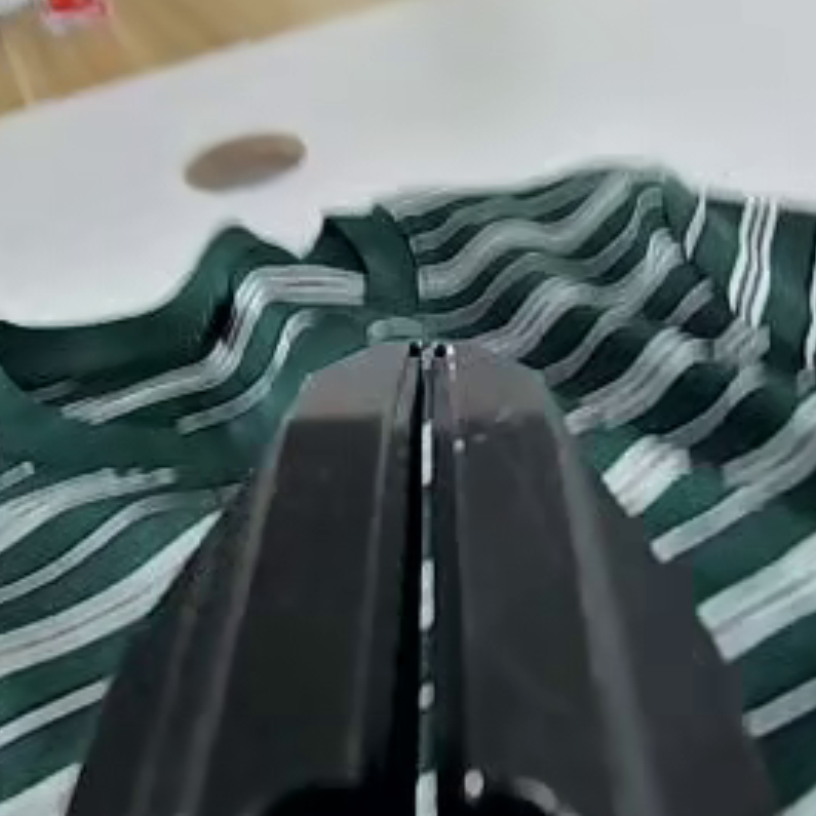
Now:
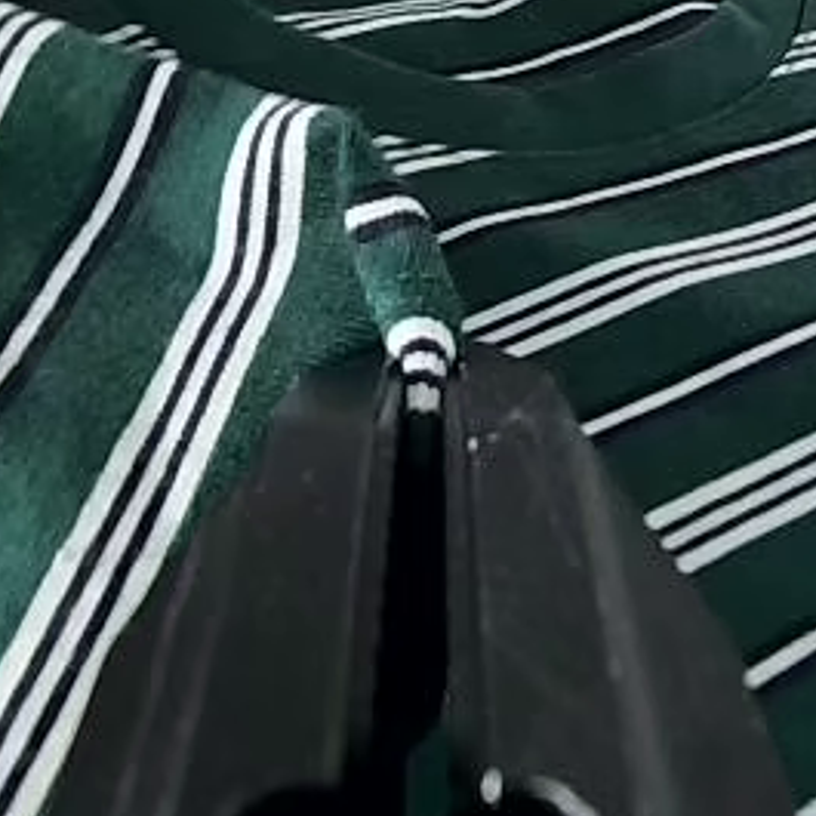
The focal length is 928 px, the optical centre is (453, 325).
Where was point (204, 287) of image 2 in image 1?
hidden
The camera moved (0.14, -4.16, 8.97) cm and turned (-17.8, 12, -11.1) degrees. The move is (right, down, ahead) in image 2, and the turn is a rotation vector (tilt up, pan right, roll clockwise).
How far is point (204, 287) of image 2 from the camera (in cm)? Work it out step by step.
Same point in image 1: hidden, so can't triangulate
Depth ≈ 11.2 cm
